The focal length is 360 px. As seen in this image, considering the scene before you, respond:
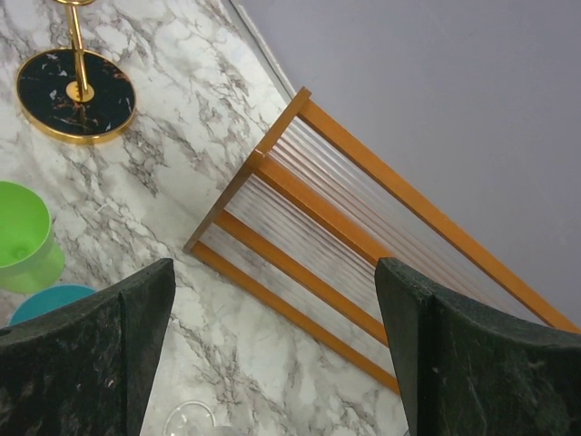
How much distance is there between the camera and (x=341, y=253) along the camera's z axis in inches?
26.39

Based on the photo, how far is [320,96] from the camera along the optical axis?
71.5cm

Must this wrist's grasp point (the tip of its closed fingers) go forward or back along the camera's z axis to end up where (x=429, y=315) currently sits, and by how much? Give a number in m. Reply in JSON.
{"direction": "back", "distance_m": 0.055}

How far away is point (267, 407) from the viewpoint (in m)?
0.52

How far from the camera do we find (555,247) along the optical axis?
0.51 metres

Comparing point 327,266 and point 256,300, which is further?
point 327,266

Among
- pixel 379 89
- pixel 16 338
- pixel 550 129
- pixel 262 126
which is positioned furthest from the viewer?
pixel 262 126

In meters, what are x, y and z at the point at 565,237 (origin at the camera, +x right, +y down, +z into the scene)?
(0.382, 0.025, 0.494)

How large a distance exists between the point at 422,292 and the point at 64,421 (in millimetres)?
92

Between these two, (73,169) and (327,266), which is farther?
(327,266)

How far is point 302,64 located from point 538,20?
0.41 m

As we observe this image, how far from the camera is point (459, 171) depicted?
567 millimetres

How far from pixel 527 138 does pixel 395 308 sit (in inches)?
18.54

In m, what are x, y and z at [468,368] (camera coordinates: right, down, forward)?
(0.037, 0.031, 0.074)

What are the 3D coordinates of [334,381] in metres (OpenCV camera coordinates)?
(0.069, 0.264, 0.583)

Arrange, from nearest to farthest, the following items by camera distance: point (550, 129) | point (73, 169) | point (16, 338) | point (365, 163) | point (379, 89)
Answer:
point (16, 338)
point (365, 163)
point (550, 129)
point (73, 169)
point (379, 89)

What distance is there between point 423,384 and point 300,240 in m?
0.54

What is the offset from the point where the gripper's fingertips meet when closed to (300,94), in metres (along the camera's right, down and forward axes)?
(0.015, -0.133, 0.178)

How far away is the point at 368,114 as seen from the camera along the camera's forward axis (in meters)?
0.65

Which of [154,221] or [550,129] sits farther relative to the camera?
[154,221]

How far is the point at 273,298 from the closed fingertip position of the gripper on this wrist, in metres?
0.42

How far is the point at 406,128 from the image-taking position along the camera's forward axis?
0.60 meters

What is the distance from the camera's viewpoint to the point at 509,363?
61 mm

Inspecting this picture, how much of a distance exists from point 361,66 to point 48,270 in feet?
1.85

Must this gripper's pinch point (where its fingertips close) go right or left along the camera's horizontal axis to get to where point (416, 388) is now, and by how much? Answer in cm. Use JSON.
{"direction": "right", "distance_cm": 4.3}

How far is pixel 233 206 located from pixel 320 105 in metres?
0.29

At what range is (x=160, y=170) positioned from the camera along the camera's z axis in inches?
22.22
